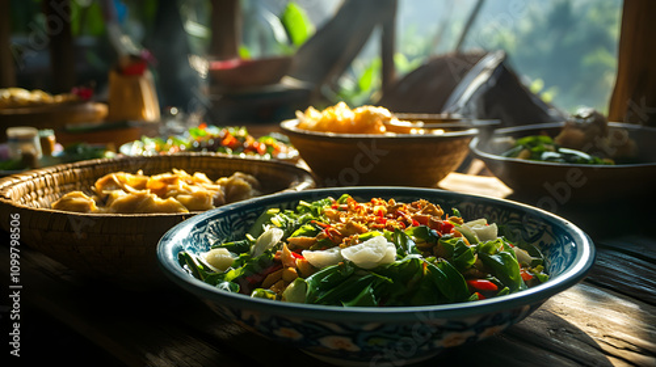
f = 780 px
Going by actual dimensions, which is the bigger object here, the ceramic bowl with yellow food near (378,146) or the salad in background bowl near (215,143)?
salad in background bowl
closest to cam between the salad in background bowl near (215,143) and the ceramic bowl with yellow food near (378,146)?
ceramic bowl with yellow food
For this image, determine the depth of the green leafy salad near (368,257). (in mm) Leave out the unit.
547
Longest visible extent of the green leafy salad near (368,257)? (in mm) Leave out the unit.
268
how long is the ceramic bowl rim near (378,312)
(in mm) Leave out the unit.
283
